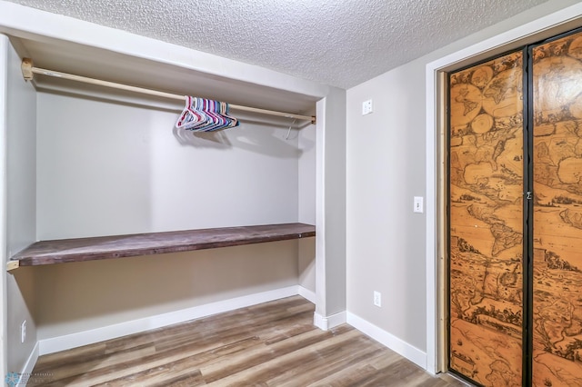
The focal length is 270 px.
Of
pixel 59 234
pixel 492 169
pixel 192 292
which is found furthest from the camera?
pixel 192 292

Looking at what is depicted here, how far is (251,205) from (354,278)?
4.12 ft

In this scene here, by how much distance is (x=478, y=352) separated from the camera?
1.70m

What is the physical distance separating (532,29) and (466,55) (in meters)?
0.32

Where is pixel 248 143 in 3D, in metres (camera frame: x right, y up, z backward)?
(-0.44, 0.53, -2.88)

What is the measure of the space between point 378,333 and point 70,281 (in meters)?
2.46

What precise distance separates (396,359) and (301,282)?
1364 mm

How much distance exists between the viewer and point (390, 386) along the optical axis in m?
1.72

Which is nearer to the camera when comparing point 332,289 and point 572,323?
point 572,323

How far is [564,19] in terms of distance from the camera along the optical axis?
4.23 feet

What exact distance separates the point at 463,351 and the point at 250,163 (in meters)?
2.34

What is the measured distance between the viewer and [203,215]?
8.67 ft

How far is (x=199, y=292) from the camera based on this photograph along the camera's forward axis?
2637mm

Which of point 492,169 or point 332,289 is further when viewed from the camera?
point 332,289

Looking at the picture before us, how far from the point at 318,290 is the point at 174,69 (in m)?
2.10

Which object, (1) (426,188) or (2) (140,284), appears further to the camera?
(2) (140,284)

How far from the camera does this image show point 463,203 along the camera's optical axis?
70.0 inches

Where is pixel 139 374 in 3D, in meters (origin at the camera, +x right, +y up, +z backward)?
(-1.00, -1.20, -1.81)

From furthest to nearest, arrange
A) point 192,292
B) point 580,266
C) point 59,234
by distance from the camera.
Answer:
point 192,292
point 59,234
point 580,266

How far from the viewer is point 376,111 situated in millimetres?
2252

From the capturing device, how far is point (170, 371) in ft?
6.09

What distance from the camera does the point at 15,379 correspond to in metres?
1.55

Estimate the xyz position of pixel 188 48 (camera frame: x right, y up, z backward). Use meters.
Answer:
(-0.67, 0.96, -1.81)
